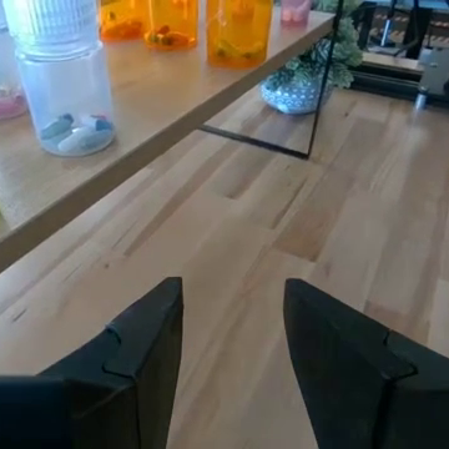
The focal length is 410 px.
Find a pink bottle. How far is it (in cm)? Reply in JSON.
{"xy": [291, 19], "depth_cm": 33.5}
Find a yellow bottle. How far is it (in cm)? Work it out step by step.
Position in the image: (241, 49)
Endpoints: (207, 34), (268, 34)
Span in the image = 268 - 207 = 61 px
Actual span: about 3.8 cm
Distance from the camera = focal length * actual span / span in the image = 410 * 3.8 / 61 = 25.5 cm
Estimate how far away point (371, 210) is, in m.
0.379
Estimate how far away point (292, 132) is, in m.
0.495
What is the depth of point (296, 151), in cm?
45.8
